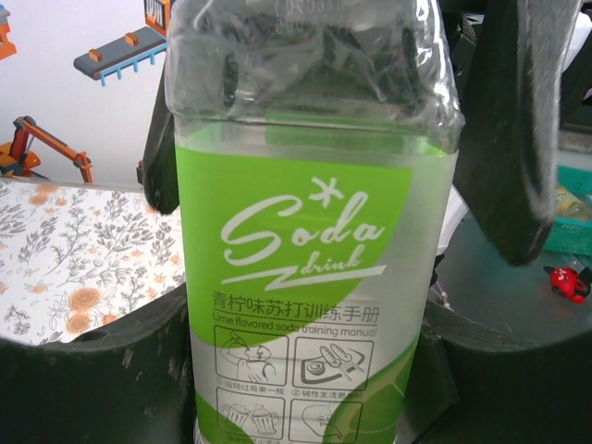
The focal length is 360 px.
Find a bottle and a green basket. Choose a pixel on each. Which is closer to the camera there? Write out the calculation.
Bottle: at (315, 108), depth ≈ 5.8 cm
Green basket: at (570, 236), depth ≈ 76.5 cm
Depths: 5.8 < 76.5
Answer: bottle
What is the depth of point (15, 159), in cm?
72.9
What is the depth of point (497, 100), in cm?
9.2
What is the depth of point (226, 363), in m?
0.079
